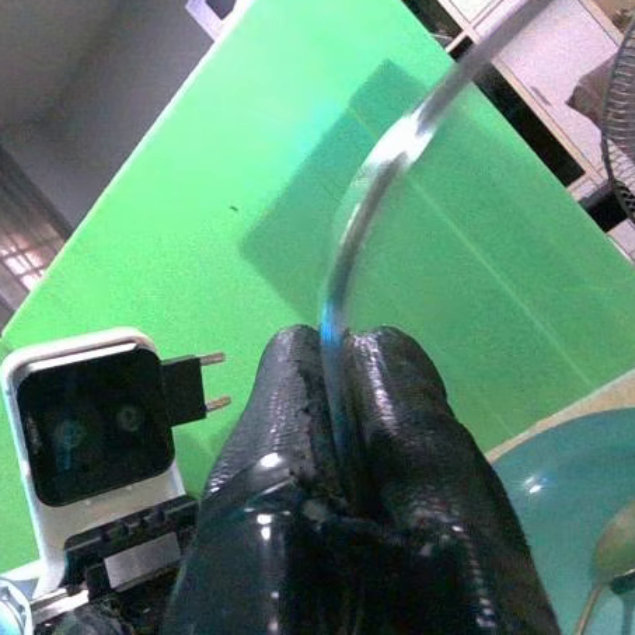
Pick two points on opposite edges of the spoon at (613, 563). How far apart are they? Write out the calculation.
Physical span: about 2.7 cm
Endpoints: (595, 546), (628, 577)
Span in the image = sqrt((628 - 595)^2 + (577 - 546)^2) = 45 px
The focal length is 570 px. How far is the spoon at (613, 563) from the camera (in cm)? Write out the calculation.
Distance from the camera = focal length * physical span / span in the image = 570 * 2.7 / 45 = 34.2 cm
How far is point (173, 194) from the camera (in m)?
0.611
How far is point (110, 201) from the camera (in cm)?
64.6
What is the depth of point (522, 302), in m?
0.505
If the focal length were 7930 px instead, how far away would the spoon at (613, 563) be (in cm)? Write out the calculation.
Distance from the camera = focal length * physical span / span in the image = 7930 * 2.7 / 45 = 475.8 cm
